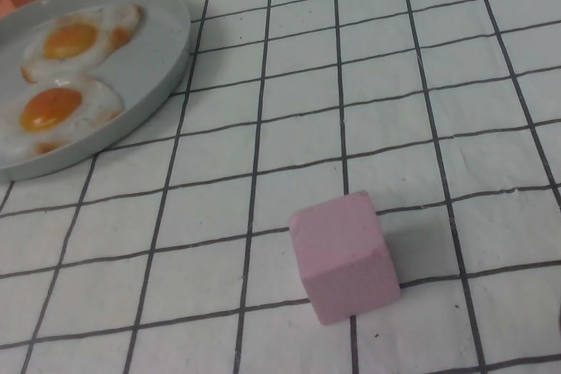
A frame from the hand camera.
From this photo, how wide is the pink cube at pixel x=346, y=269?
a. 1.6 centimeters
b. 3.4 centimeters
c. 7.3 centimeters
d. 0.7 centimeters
b
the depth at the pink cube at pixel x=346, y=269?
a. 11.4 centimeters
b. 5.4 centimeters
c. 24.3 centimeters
c
